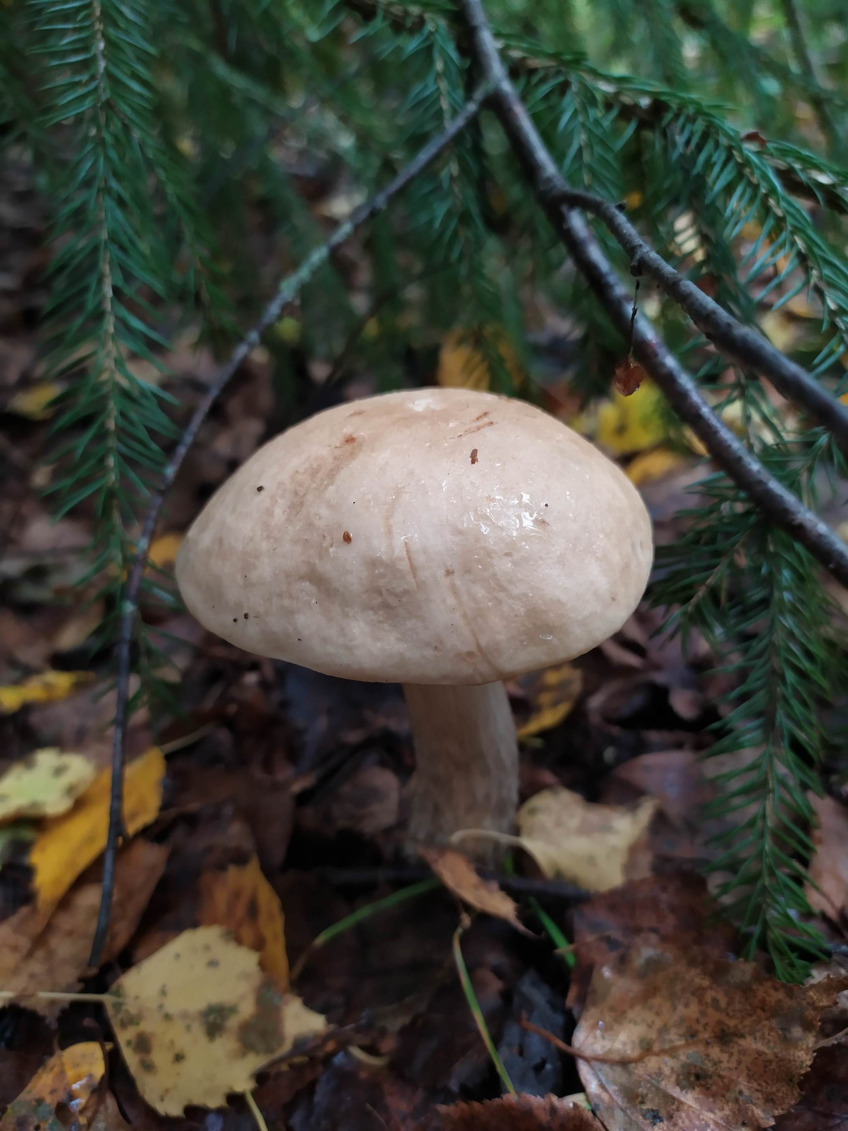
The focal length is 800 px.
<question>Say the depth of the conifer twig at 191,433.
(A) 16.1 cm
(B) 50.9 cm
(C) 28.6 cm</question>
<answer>(A)</answer>
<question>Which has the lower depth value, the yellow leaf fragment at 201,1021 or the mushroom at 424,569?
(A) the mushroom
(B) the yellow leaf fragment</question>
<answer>(A)</answer>
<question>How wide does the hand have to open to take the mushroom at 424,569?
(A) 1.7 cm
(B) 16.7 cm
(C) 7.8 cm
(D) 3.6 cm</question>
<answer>(C)</answer>
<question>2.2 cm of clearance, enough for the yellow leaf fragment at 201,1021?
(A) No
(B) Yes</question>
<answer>(A)</answer>
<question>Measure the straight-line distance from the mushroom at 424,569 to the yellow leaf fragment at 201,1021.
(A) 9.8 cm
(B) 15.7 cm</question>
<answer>(A)</answer>
